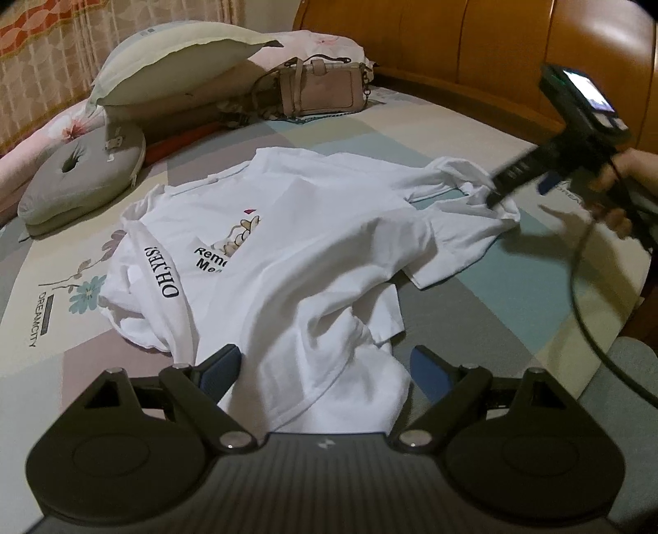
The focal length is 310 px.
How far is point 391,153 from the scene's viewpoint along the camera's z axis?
482mm

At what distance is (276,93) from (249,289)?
648 millimetres

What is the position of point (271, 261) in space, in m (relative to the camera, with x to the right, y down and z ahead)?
(-0.043, -0.011, 0.239)

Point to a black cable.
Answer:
(577, 315)

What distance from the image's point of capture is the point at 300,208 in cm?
33.0

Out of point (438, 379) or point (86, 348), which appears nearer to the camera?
point (438, 379)

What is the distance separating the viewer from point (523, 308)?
0.806ft

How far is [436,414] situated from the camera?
6.8 centimetres

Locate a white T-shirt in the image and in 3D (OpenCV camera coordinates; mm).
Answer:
(296,263), at (-22, -9, 228)

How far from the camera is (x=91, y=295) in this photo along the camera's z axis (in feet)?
0.974

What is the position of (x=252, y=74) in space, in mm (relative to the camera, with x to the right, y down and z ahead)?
(-189, -520, 653)

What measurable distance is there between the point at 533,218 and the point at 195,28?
0.727 metres

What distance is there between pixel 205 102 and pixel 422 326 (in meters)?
0.738

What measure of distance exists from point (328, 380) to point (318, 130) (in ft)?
1.788

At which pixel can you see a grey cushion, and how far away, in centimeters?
[82,181], 41.5 centimeters

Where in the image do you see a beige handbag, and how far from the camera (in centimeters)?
[321, 90], 63.9 centimeters

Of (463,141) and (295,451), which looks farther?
(463,141)

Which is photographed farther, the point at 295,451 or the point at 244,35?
the point at 244,35

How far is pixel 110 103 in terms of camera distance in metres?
0.439

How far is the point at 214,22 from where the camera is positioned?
0.482 meters

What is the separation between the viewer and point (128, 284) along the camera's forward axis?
26.2 centimetres

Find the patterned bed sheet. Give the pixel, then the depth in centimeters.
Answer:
[514, 288], 26.4 centimeters
